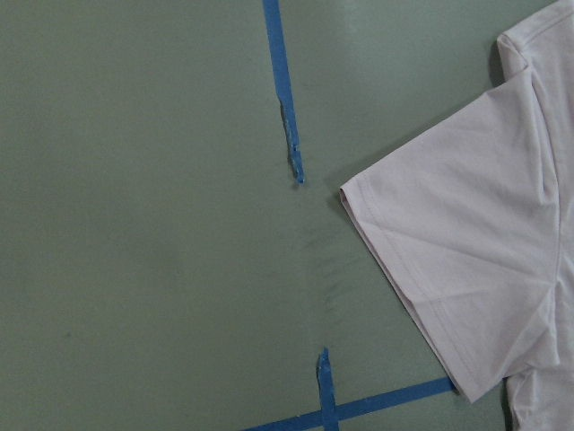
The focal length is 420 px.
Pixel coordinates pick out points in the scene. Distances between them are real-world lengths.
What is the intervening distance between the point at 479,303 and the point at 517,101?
14.9cm

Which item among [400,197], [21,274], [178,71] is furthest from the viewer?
[400,197]

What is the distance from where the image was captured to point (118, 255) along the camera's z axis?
0.784 ft

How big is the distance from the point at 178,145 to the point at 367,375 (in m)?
0.19

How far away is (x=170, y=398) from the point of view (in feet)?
0.80

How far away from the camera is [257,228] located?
0.26m

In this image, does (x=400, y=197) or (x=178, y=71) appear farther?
(x=400, y=197)

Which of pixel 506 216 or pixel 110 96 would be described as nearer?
pixel 110 96

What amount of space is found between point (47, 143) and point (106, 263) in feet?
0.24

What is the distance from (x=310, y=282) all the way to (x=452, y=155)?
13.4cm

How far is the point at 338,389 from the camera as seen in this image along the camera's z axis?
0.874ft

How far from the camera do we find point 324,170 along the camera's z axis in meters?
0.27

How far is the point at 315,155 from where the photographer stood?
0.27 meters

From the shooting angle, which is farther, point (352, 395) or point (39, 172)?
point (352, 395)

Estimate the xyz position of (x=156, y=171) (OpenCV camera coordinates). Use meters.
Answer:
(-0.077, -0.027, 0.245)

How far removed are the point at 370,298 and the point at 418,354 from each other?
0.169ft

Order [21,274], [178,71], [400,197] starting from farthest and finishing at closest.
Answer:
1. [400,197]
2. [178,71]
3. [21,274]

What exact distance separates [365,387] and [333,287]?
0.07 m

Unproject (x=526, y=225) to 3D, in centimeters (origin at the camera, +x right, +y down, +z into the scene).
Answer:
(17.4, 0.6, 30.4)

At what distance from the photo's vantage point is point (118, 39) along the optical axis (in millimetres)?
243

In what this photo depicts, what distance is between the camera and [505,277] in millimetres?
297

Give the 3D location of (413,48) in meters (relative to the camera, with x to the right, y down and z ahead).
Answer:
(0.087, -0.117, 0.288)

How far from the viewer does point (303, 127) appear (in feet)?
0.88
